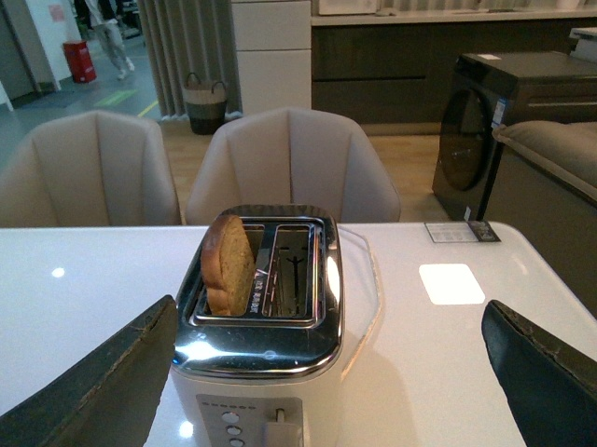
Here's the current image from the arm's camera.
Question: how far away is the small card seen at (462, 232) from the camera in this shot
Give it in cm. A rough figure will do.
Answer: ~74 cm

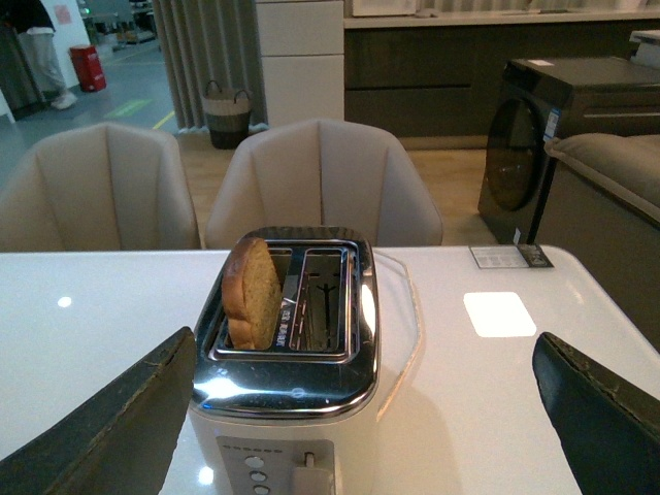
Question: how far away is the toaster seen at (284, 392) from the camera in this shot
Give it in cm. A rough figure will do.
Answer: ~28 cm

